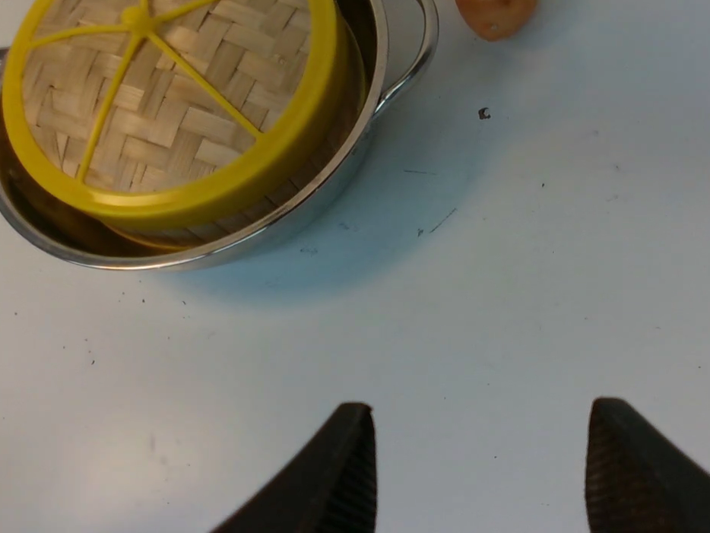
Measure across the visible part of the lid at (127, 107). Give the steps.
Real size ≈ 20.7 cm
Edges: (3, 107), (336, 107)
Size in pixels = 336 − 3 = 333 px
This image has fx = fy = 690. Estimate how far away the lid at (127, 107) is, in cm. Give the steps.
Depth = focal length × real size / size in pixels = 690 × 20.7 / 333 = 42.9 cm
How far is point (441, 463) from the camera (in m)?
0.40
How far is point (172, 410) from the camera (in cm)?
43.9
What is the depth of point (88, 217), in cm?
44.5
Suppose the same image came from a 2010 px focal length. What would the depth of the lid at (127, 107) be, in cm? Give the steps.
Depth = focal length × real size / size in pixels = 2010 × 20.7 / 333 = 124.9 cm
